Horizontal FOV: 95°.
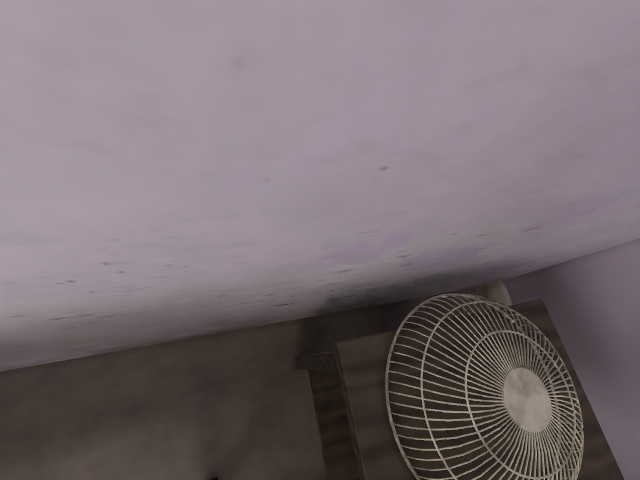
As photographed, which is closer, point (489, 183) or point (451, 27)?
point (451, 27)

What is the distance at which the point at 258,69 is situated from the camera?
4.79 inches

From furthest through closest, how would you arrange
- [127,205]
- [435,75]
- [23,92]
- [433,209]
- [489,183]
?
1. [433,209]
2. [489,183]
3. [127,205]
4. [435,75]
5. [23,92]

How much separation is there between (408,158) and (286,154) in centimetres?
8.9

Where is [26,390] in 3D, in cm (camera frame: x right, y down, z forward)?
(-83.6, 42.9, 83.4)

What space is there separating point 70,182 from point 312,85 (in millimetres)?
144

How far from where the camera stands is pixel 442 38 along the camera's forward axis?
125 millimetres

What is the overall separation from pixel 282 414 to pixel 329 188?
986 mm

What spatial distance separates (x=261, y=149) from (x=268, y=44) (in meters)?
0.06

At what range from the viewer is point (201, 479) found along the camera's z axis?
2.824 feet

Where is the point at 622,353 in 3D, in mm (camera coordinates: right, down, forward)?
(969, 364, 937)

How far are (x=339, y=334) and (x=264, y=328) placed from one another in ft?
0.94

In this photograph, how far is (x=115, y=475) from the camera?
2.676ft

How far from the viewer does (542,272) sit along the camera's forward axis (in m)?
1.15

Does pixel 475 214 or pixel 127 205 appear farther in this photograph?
pixel 475 214

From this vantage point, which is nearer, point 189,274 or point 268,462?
point 189,274

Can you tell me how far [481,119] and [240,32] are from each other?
0.15 meters

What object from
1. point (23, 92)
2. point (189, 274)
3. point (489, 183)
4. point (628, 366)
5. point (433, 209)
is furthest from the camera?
point (628, 366)

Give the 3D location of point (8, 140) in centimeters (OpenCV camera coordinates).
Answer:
(-13.8, -4.4, 13.0)

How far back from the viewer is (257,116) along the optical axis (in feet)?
0.48

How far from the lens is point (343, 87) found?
13.9cm

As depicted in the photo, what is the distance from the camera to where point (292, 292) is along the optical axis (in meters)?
0.59

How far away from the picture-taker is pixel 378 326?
1.19 m
